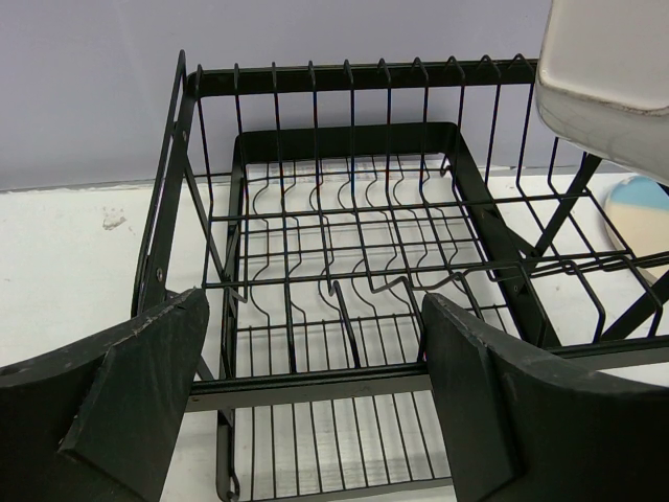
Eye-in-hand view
Query: Camera-to-pixel (364, 393) range? Round it. Say it as you would aloud.
Result: fifteen centimetres
Query: I'd like to know how much farther pixel (335, 355) is than pixel (278, 472) from where the camera is. Round it. Say it as you would aloud.
Result: six centimetres
Query: camera distance: pixel (93, 189) less than pixel (65, 101)? Answer yes or no.
Result: no
Query: Is it more than 30 centimetres from the camera to pixel (24, 135)? Answer yes or no.
Result: yes
